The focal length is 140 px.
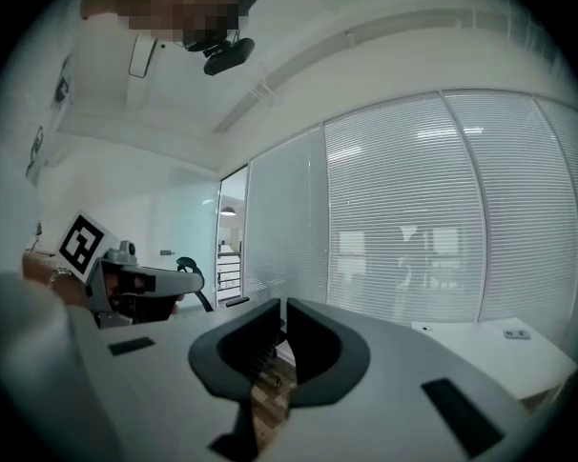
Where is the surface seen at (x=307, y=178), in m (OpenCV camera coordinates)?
(0.171, -0.483, 1.273)

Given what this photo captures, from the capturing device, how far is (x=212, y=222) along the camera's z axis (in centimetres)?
230.0

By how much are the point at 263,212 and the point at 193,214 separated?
1315 mm

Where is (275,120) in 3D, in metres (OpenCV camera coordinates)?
(-0.184, -1.466, 1.628)

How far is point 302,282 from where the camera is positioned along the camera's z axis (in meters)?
1.200

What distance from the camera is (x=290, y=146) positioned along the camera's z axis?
144.5 centimetres

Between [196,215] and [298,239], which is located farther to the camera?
[196,215]

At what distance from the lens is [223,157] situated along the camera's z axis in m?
2.449

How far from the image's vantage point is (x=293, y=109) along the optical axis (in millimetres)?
1443

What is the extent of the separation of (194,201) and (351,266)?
2366mm

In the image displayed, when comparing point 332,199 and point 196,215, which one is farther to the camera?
point 196,215

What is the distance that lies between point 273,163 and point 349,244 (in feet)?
4.050

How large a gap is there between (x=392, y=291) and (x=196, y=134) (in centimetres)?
341.4

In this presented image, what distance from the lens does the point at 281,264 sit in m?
1.363

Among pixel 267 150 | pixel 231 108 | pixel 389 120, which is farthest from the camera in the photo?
pixel 231 108

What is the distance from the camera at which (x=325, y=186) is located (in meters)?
1.155

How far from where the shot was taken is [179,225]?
6.092 feet

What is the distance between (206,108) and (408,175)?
3068mm

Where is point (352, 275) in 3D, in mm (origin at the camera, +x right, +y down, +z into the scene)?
(451, 320, 954)

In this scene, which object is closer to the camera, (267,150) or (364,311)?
(364,311)

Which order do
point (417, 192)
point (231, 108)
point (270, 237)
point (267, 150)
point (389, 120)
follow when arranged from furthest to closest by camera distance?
1. point (231, 108)
2. point (267, 150)
3. point (270, 237)
4. point (389, 120)
5. point (417, 192)

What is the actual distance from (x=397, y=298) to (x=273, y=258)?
110.5cm

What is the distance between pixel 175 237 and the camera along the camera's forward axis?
1.798 meters
